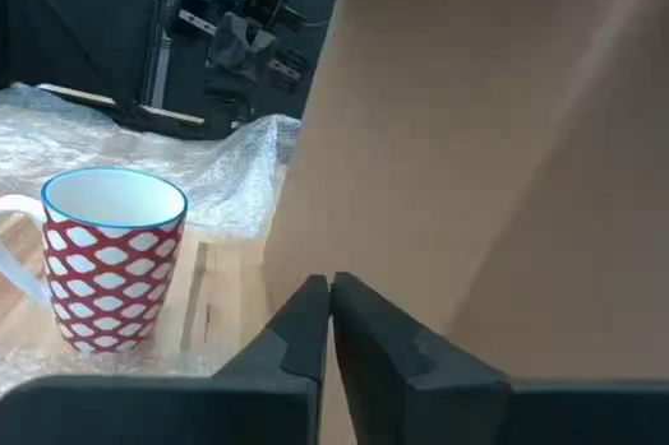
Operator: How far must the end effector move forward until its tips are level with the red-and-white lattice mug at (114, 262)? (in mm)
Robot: Around 110 mm forward.
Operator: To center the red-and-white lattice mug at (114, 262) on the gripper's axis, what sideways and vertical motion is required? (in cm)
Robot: You'd move 10.7 cm to the left and 4.8 cm down.
